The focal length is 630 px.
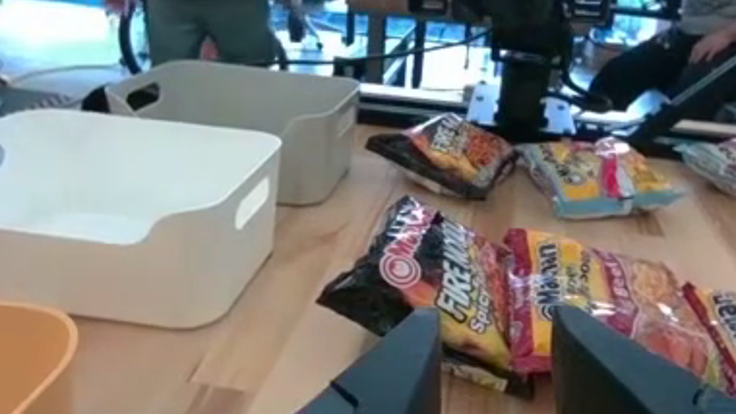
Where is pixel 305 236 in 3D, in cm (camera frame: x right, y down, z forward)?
(-4.8, 2.4, 50.0)

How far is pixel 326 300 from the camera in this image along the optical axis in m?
0.355

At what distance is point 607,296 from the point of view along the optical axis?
359 millimetres

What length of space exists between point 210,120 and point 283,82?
88 millimetres

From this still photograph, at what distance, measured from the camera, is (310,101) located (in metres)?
0.629

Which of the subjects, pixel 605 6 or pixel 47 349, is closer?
pixel 47 349

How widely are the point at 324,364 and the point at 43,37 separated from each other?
4131mm

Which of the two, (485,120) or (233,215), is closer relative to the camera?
(233,215)

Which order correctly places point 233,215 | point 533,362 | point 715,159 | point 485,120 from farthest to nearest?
point 485,120 > point 715,159 > point 233,215 > point 533,362

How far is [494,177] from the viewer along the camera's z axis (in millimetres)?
586

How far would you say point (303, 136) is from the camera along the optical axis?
0.512 metres

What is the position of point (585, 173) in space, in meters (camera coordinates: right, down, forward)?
(0.204, -0.032, 0.570)

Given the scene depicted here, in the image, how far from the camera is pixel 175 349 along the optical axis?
1.206 ft

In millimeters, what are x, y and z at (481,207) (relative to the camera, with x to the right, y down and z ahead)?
(103, 1, 561)

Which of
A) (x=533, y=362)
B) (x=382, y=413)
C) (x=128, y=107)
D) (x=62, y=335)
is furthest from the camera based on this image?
(x=128, y=107)

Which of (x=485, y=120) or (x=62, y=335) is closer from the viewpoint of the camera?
(x=62, y=335)

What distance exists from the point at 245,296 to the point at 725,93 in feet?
2.019

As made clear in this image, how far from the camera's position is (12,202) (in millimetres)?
476

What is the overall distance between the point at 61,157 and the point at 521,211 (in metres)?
0.374

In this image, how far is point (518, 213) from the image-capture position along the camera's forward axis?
551mm

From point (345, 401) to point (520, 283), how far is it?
0.320 m

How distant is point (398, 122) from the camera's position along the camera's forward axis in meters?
0.757

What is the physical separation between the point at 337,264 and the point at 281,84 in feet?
0.785
